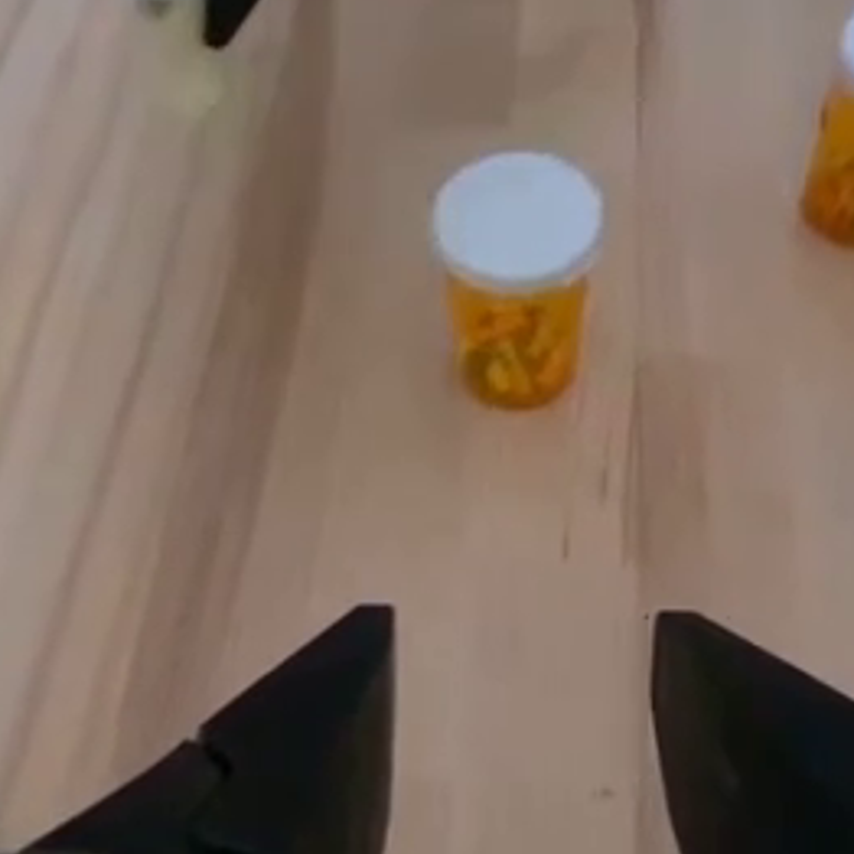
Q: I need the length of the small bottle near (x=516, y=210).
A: About 7.4 centimeters
